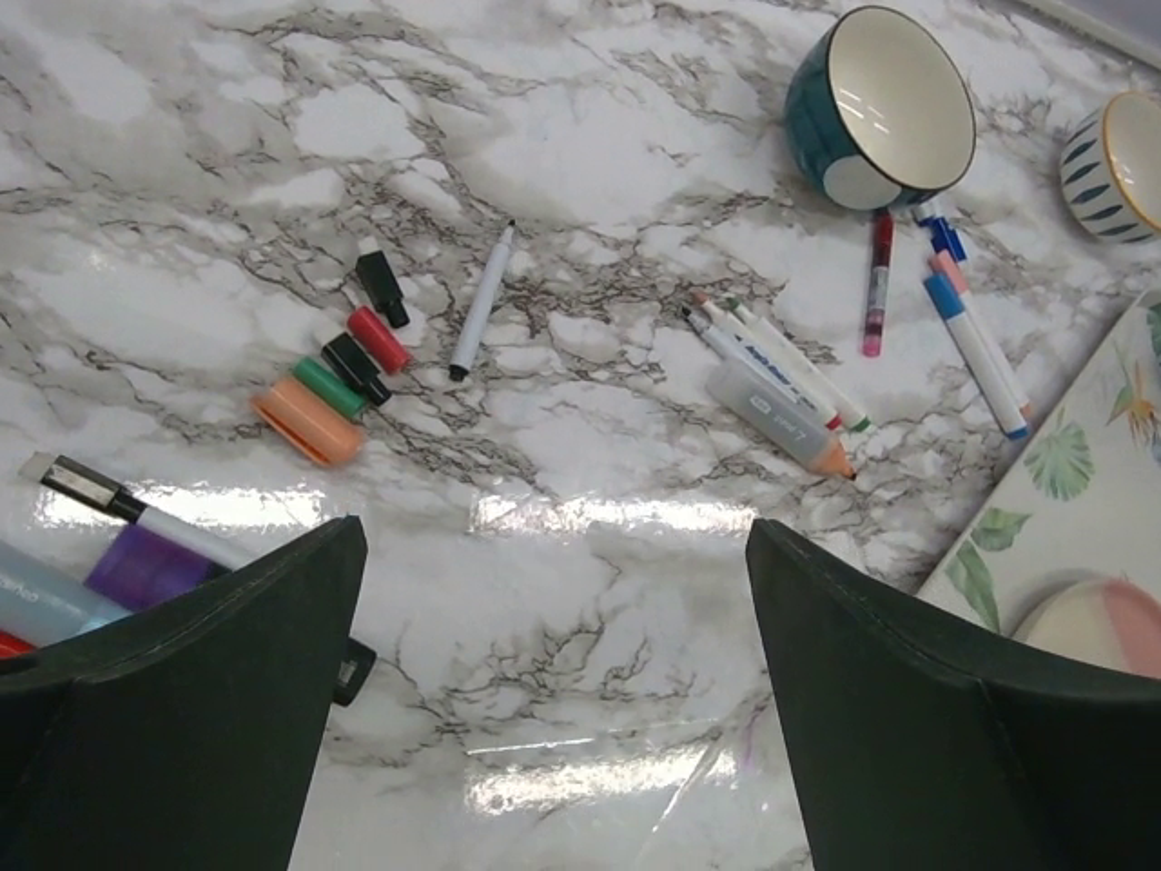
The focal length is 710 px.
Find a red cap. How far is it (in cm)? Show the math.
Position in the image: (365, 325)
Endpoints: (354, 312), (402, 367)
Apparent size = √((402 - 354)² + (367 - 312)²) = 73 px
Physical size ≈ 3.1 cm
Distance = focal length × physical size / apparent size = 710 × 3.1 / 73 = 30.2 cm
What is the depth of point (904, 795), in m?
0.078
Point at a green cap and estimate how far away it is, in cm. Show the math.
Position in the image: (309, 371)
Endpoints: (298, 364), (360, 412)
Apparent size = √((360 - 298)² + (412 - 364)²) = 78 px
Physical size ≈ 3.2 cm
Distance = focal length × physical size / apparent size = 710 × 3.2 / 78 = 29.1 cm
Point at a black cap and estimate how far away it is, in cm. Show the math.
Position in the image: (345, 354)
Endpoints: (332, 341), (384, 402)
Apparent size = √((384 - 332)² + (402 - 341)²) = 80 px
Physical size ≈ 3.3 cm
Distance = focal length × physical size / apparent size = 710 × 3.3 / 80 = 29.3 cm
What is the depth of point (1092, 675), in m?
0.070
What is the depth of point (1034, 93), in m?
0.562
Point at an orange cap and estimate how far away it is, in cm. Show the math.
Position in the image: (287, 407)
Endpoints: (268, 390), (351, 458)
Apparent size = √((351 - 268)² + (458 - 390)²) = 107 px
Physical size ≈ 4.1 cm
Distance = focal length × physical size / apparent size = 710 × 4.1 / 107 = 27.2 cm
